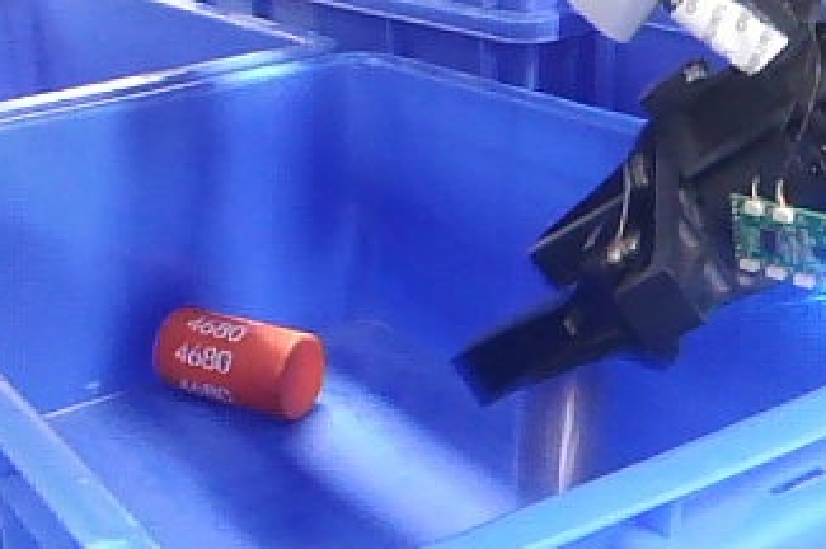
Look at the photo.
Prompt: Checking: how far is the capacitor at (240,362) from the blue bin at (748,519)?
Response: 0.364 metres

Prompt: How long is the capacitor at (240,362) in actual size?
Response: 0.094 metres

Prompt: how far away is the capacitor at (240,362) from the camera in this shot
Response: 0.631 metres

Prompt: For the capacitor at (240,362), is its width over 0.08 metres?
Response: Nope

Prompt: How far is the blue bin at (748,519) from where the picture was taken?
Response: 0.290 metres

